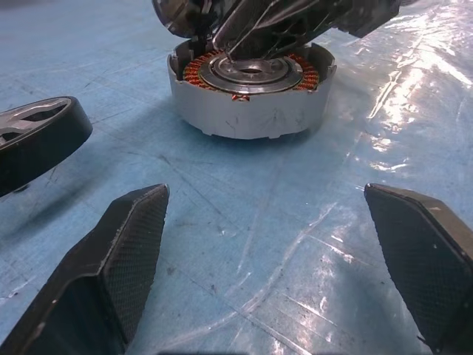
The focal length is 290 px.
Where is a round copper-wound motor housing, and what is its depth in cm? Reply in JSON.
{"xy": [229, 100], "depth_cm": 13.4}
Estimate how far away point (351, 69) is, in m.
0.239
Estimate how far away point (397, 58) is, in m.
0.258
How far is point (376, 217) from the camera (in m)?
0.093
